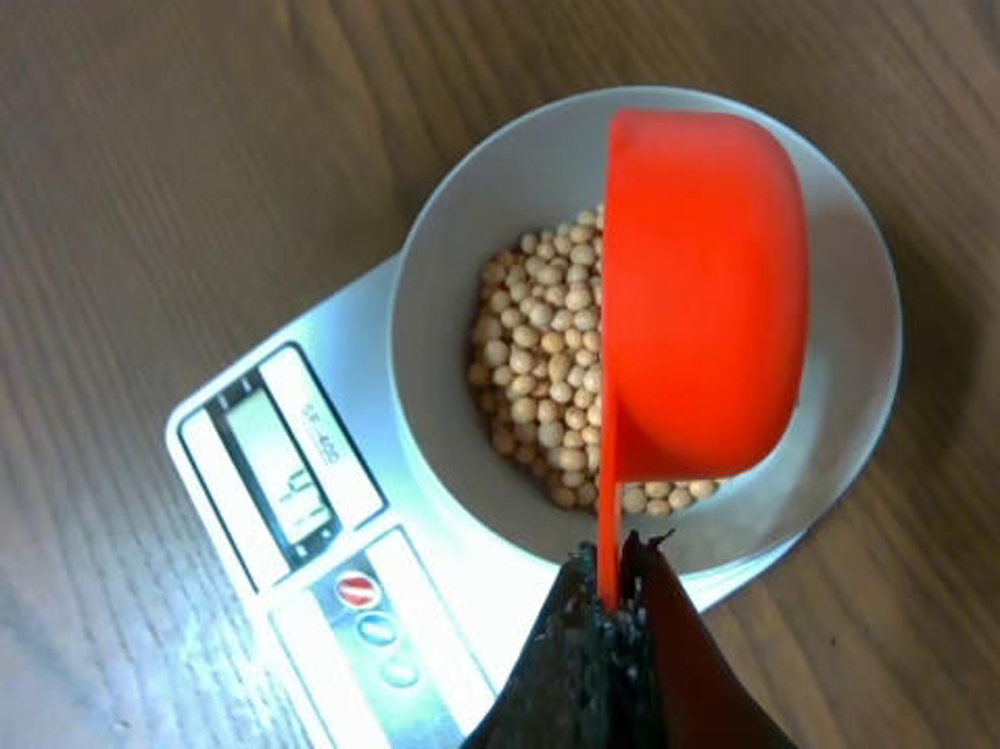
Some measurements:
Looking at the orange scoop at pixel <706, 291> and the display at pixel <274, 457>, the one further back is the display.
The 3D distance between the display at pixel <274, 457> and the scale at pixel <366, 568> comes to 49 millimeters.
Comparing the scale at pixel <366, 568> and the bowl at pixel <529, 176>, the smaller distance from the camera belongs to the bowl.
